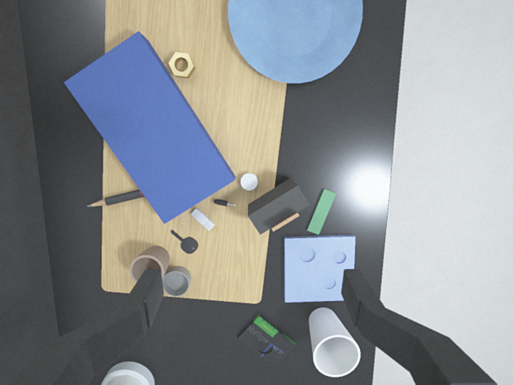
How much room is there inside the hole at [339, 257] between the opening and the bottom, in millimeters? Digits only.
5
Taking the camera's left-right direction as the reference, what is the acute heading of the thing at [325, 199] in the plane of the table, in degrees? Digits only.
70
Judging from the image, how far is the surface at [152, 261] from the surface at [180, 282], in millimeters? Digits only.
61
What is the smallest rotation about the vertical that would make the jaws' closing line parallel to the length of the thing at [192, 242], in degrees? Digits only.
43
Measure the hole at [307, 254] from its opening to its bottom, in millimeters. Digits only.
4
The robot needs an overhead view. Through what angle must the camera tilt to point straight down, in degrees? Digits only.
11
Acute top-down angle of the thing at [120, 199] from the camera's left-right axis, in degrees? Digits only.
14
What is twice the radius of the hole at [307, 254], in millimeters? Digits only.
27
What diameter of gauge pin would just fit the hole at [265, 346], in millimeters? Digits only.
29
